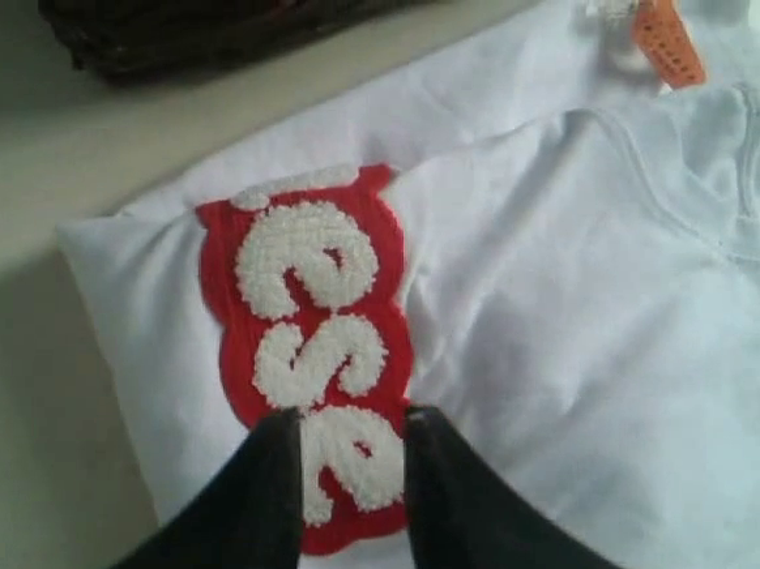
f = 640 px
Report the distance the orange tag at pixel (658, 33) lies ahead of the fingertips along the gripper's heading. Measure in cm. 22.3
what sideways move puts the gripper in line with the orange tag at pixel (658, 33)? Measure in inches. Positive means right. 5.7
